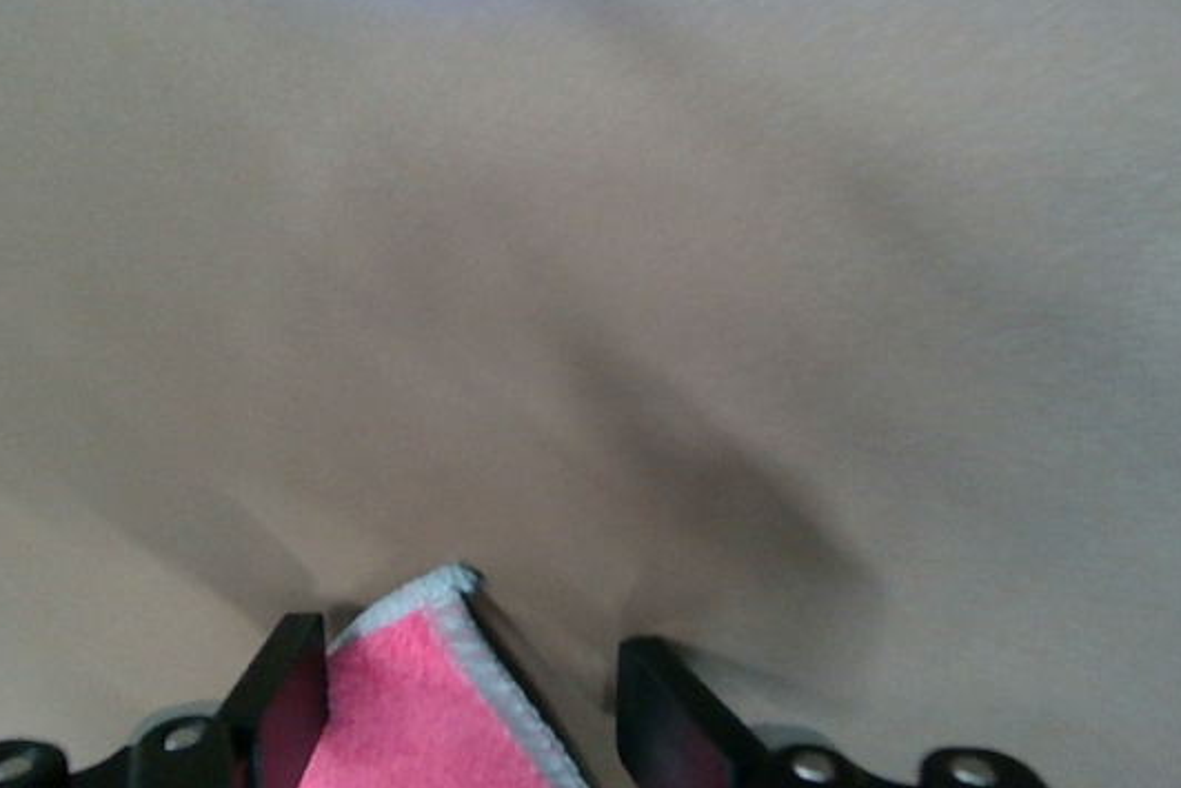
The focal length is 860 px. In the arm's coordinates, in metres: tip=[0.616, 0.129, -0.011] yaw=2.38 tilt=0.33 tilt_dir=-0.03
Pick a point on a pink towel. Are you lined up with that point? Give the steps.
Pink towel: at (436, 778)
Going straight down, the gripper lands at: (482, 660)
Offset right in the picture: about -0.002 m
Offset up in the picture: about -0.007 m
Picture right, in the arm's axes = (cos(yaw), sin(yaw)) = (cos(2.38), sin(2.38)) = (-0.724, 0.690)
Picture up, in the arm's axes = (-sin(yaw), cos(yaw)) = (-0.690, -0.724)
Move = offset right * picture right + offset up * picture up = -0.002 * (-0.724, 0.690) + (-0.007) * (-0.690, -0.724) = (0.006, 0.004) m
Target = tip + move = (0.616, 0.129) + (0.006, 0.004) = (0.622, 0.133) m
Length of the move = sqrt(0.006^2 + 0.004^2) = 0.007 m
Lined up (within 0.02 m)? 0.007 < 0.02, so yes
